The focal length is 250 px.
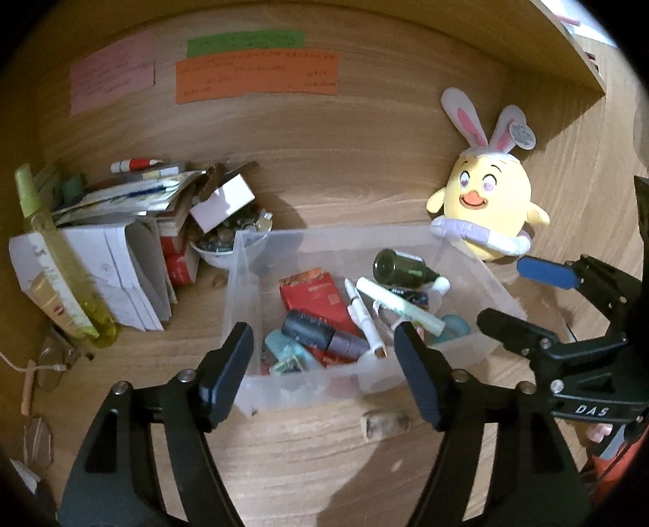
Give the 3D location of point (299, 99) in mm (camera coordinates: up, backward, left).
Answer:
(208, -269, 31)

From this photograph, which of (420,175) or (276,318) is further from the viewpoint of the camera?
(420,175)

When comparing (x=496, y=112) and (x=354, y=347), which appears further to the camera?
(x=496, y=112)

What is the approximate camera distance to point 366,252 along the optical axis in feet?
0.954

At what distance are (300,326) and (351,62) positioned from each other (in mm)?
323

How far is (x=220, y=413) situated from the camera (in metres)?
0.066

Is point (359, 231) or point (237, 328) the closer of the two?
point (237, 328)

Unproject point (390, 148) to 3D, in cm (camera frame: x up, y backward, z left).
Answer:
(17.3, -34.2, -10.0)

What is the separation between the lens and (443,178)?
395mm

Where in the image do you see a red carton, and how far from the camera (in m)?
(312, 296), 0.249 m

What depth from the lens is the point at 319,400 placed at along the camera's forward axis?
7.20 inches

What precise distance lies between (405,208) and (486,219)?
155 mm

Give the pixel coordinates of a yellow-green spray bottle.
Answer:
(57, 260)

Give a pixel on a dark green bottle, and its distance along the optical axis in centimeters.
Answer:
[402, 270], 26.9 centimeters

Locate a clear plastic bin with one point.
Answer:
[241,284]

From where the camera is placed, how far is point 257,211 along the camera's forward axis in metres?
0.316

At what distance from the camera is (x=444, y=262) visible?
1.001ft

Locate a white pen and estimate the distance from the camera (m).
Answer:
[363, 316], 0.224 m

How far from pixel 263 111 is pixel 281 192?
0.393 ft

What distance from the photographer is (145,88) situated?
0.192 m

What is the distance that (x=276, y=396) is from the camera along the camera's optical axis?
155mm

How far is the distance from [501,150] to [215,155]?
42.0cm
